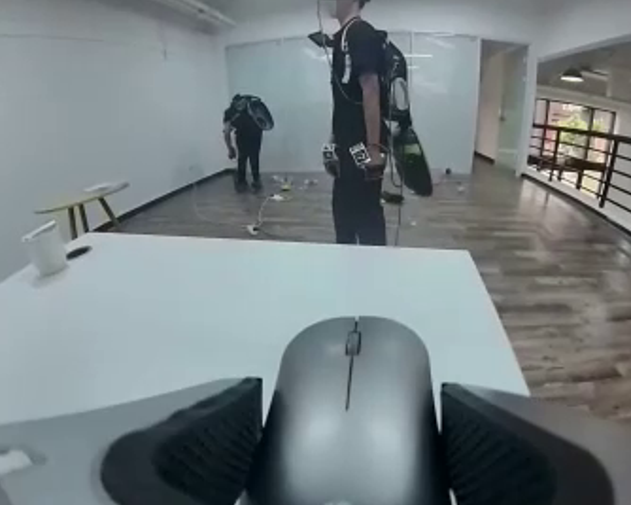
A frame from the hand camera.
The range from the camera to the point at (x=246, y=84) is 4144 mm.
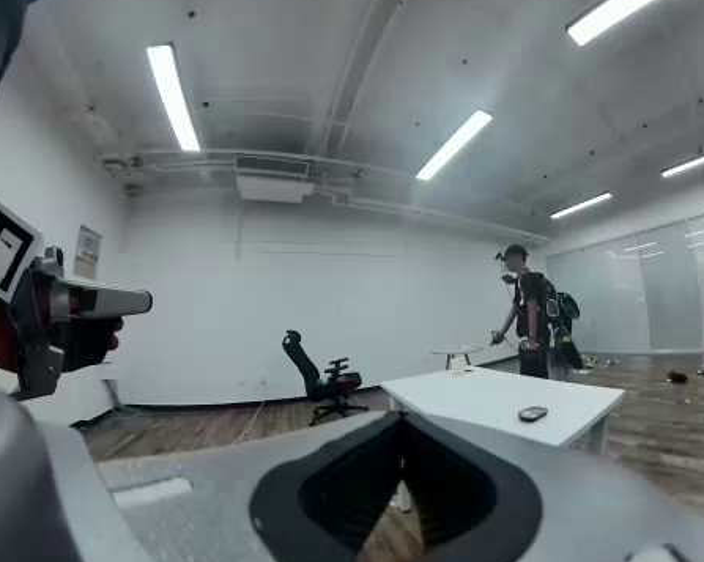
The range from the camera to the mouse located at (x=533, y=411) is 441 mm.
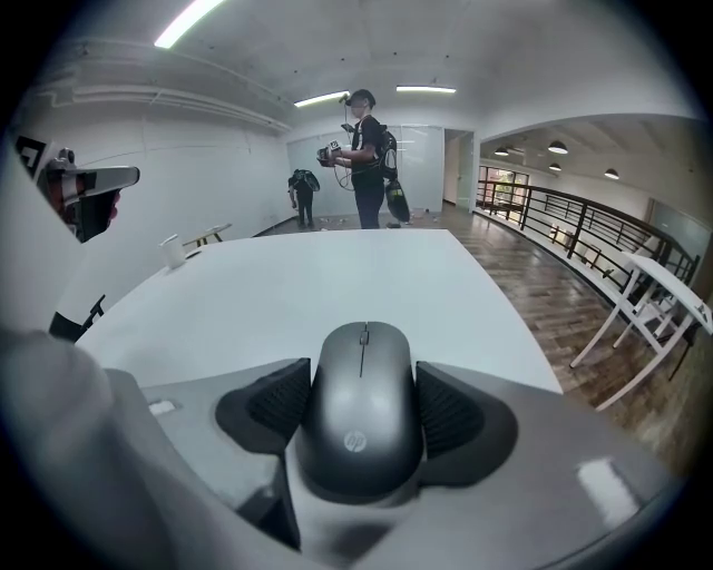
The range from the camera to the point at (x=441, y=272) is 211 mm.
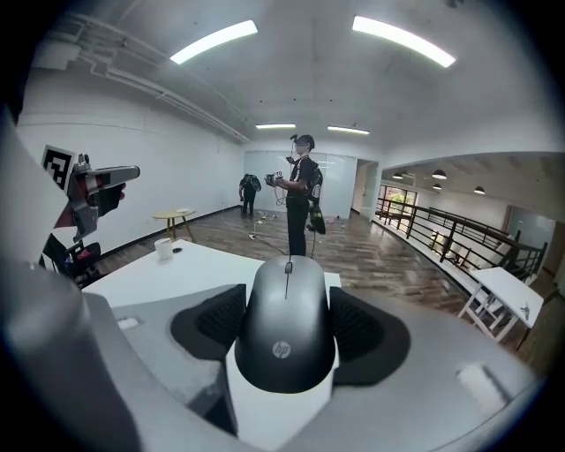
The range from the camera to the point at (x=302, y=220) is 1533 mm.
